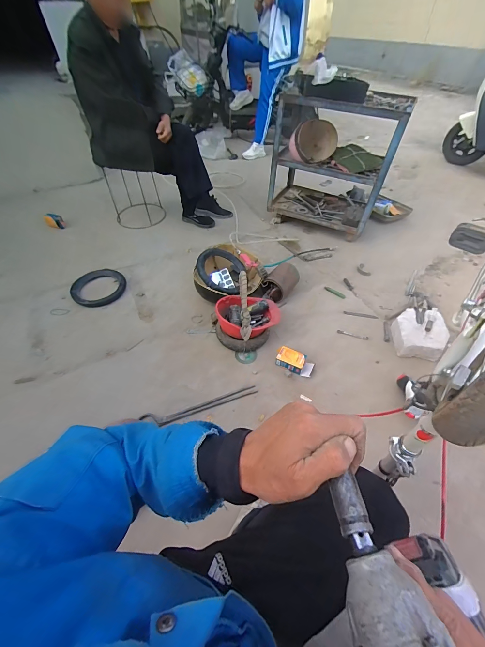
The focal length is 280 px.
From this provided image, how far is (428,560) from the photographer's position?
0.972 feet

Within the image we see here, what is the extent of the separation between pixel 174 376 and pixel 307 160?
144.7 cm

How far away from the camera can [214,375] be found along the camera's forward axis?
3.887 ft

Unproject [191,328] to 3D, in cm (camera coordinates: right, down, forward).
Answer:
(-24.4, 2.5, 135.5)

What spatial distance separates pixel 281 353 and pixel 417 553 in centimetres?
86.0

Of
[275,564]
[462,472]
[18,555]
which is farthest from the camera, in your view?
[462,472]

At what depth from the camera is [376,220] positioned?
6.878 feet

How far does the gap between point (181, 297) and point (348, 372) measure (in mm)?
882

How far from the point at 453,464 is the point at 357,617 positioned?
3.259ft

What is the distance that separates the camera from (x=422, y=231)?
1983 mm

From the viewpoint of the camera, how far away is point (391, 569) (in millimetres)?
190

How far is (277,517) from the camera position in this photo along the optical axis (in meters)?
0.472

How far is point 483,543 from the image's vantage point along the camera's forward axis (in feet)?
2.556

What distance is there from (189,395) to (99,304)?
2.394 feet

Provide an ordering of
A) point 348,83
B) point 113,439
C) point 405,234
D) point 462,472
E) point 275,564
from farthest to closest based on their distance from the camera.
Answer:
point 405,234
point 348,83
point 462,472
point 275,564
point 113,439

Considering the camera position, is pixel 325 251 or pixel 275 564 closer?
pixel 275 564

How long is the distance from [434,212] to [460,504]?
217.0cm

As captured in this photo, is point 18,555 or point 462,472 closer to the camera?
point 18,555

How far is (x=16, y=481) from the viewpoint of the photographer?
28.8 cm

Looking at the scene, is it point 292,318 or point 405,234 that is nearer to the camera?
point 292,318

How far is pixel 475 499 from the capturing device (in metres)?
0.837

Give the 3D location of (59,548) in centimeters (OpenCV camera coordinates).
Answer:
(-15.3, 18.8, 23.5)

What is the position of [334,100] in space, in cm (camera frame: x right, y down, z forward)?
(46.3, -111.8, 140.8)
